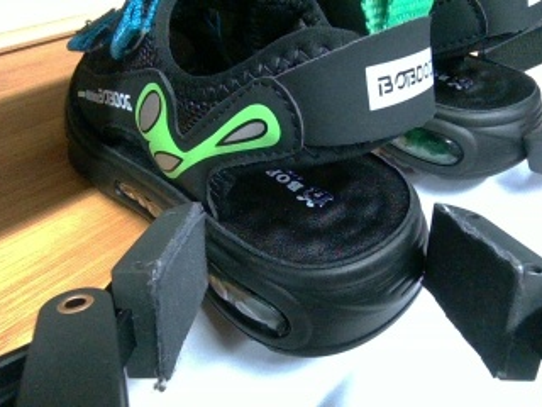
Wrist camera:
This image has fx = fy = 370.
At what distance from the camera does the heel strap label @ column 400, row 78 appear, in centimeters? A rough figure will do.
7 centimeters
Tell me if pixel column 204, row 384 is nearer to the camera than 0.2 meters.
Yep
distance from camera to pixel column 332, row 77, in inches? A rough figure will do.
3 inches
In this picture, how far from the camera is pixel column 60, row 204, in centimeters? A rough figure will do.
15 centimeters
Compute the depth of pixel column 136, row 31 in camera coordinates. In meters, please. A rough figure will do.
0.10 meters
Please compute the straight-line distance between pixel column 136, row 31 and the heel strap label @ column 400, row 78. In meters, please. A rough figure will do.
0.07 meters
